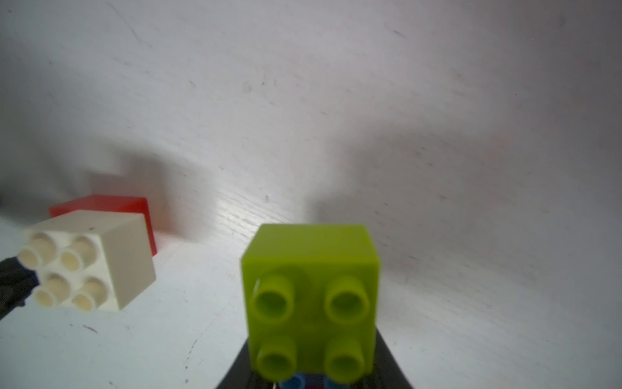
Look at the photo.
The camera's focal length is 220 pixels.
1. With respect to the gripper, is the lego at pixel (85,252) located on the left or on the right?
left
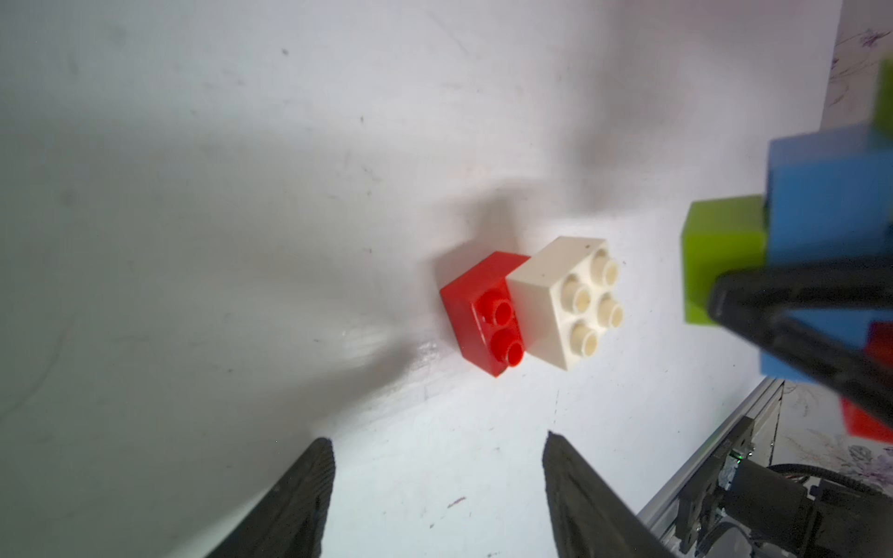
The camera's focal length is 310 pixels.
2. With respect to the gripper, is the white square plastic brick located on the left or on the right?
right
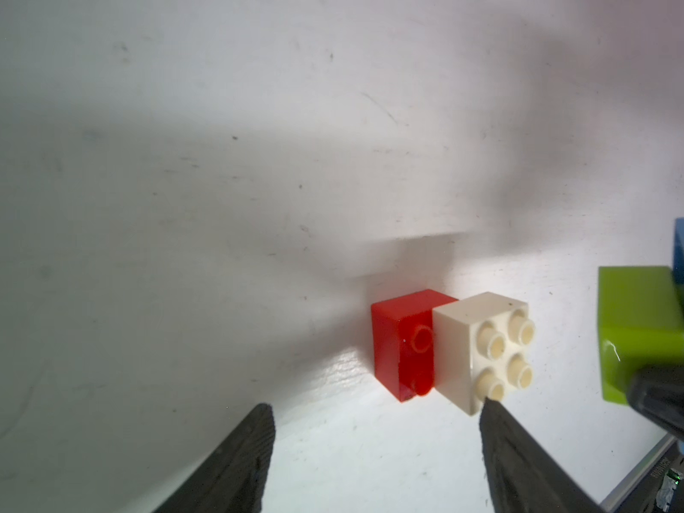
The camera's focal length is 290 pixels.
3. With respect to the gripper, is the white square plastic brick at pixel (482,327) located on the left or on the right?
right
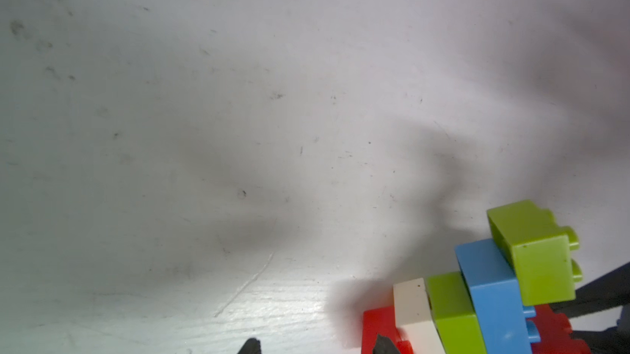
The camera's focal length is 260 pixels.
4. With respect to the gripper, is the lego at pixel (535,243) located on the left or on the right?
right
